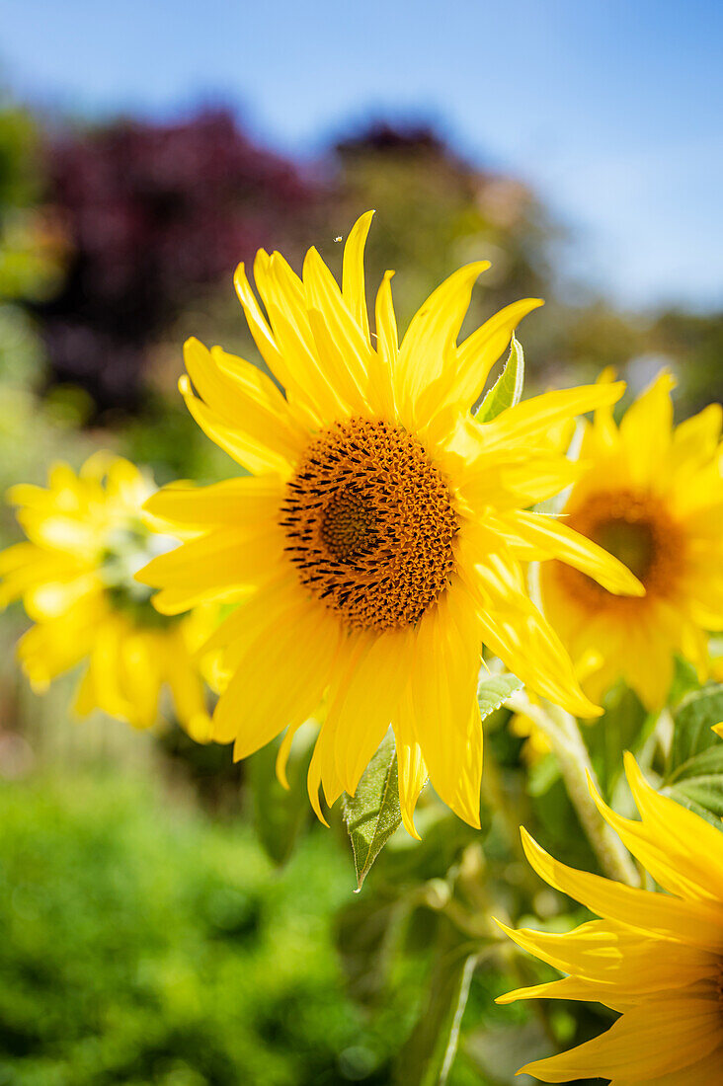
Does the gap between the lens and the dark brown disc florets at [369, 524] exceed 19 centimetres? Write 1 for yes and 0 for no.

1

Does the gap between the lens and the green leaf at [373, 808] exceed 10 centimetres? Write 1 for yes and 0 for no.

1

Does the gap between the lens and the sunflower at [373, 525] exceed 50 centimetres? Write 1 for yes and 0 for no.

0

